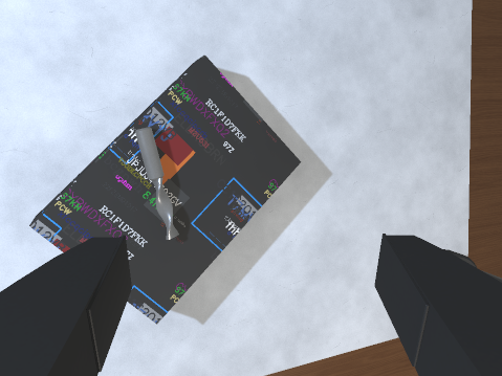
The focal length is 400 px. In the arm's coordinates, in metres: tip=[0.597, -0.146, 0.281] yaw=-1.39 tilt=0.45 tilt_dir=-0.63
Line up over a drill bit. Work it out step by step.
Drill bit: pixel (156, 177)
Spot straight below the gripper: (148, 172)
Offset right in the picture ≈ 0.006 m
Offset up in the picture ≈ -0.003 m
Picture right, in the arm's axes = (cos(yaw), sin(yaw)) = (cos(-1.39), sin(-1.39)) = (0.180, -0.984)
Picture up, in the arm's axes = (-sin(yaw), cos(yaw)) = (0.984, 0.180)
Move = offset right · picture right + offset up · picture up = 0.006 · (0.180, -0.984) + (-0.003) · (0.984, 0.180) = (-0.002, -0.006) m
Target = tip + move = (0.597, -0.146) + (-0.002, -0.006) = (0.595, -0.152) m
Length of the move = √((-0.002)² + (-0.006)²) = 0.006 m
Lined up to begin with (within 0.02 m)? 0.006 < 0.02, so yes
